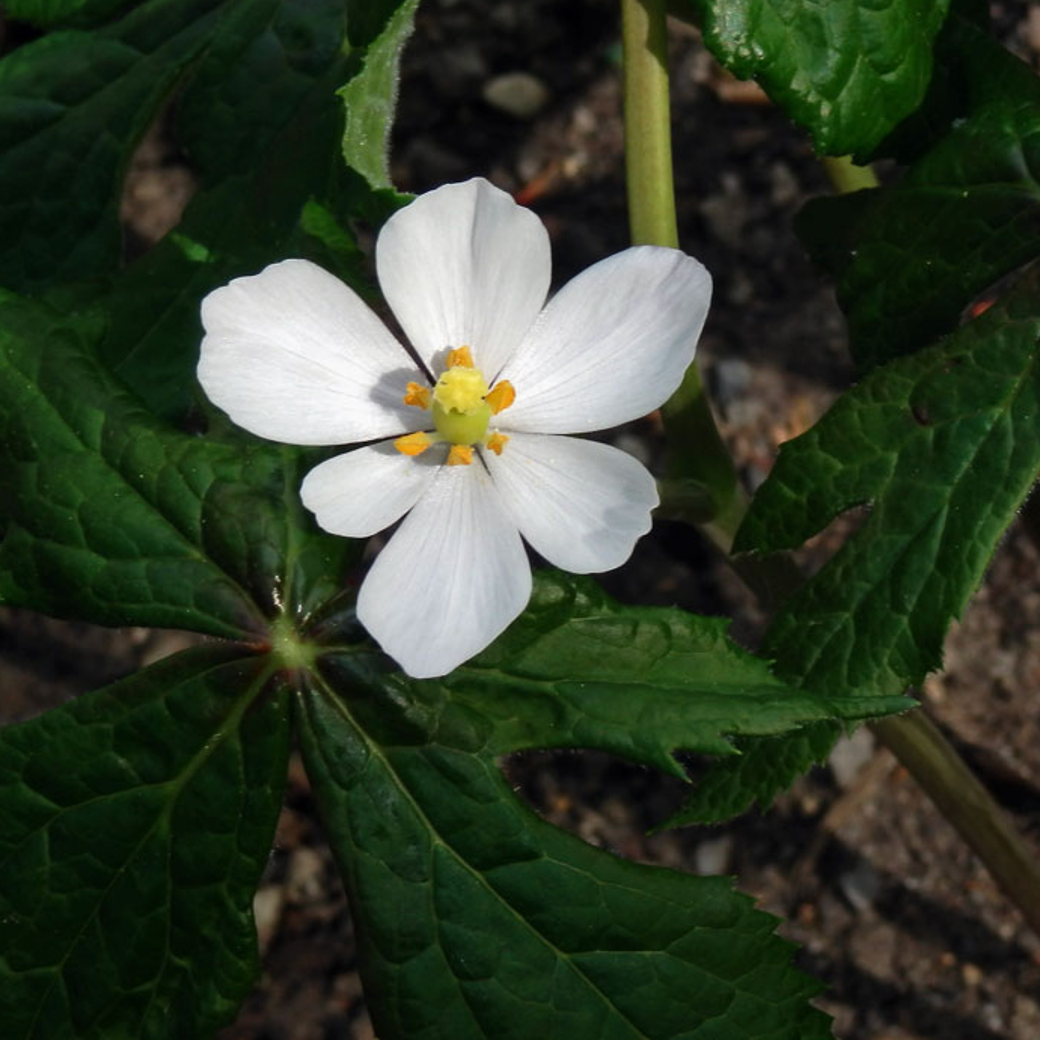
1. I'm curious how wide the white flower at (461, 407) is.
Approximately 1.7 inches.
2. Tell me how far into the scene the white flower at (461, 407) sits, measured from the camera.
Approximately 9.5 inches.
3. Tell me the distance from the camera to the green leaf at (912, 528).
Approximately 9.6 inches.
